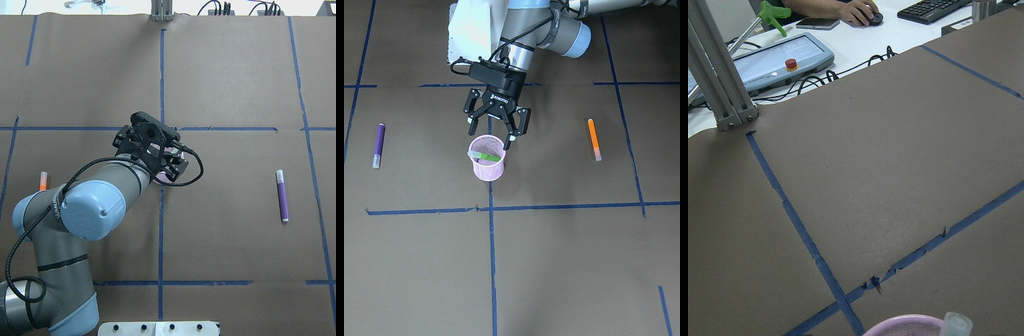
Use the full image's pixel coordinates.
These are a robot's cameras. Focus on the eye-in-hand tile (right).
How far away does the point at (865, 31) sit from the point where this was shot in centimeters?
105.8 centimeters or so.

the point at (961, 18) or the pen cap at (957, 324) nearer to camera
The pen cap at (957, 324) is closer to the camera.

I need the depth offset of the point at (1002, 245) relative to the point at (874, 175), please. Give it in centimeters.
Close to -10.7 centimeters.

